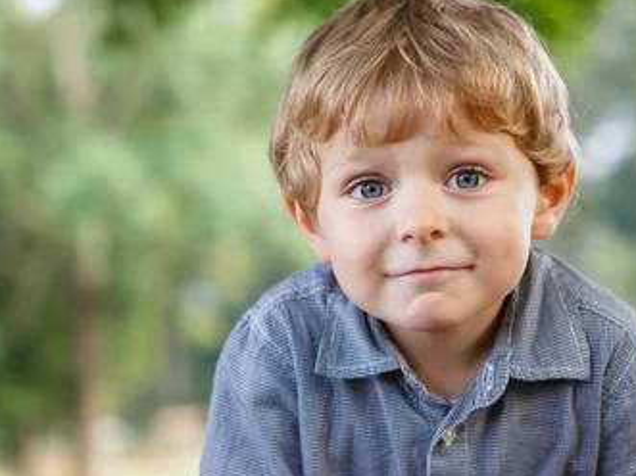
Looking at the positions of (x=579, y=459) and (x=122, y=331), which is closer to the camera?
(x=579, y=459)

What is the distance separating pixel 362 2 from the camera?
1925 millimetres

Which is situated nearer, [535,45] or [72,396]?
[535,45]

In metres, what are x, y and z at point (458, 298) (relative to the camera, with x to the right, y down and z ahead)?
(0.17, 0.08, 1.79)

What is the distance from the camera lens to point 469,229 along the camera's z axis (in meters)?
1.77

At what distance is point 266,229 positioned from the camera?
16814mm

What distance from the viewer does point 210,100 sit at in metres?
16.7

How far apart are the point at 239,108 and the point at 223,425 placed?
15044 millimetres

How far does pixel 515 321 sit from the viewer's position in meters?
1.95

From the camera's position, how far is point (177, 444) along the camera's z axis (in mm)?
20415

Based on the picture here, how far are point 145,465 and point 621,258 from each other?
724 centimetres

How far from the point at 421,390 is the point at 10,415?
16.8 meters

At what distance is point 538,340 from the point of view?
193 centimetres

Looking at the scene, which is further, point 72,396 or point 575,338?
point 72,396

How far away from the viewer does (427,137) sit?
176 centimetres

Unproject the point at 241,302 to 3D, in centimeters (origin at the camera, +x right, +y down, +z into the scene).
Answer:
(-106, 89, 1982)

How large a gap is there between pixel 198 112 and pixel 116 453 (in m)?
6.00

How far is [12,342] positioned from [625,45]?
10.1 metres

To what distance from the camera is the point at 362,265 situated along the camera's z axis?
1803 mm

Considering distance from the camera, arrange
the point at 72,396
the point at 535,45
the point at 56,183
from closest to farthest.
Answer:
the point at 535,45
the point at 56,183
the point at 72,396

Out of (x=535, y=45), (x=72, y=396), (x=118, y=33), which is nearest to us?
(x=535, y=45)

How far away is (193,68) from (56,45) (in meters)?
2.18

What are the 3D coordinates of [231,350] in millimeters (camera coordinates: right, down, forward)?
(-121, 157, 2002)
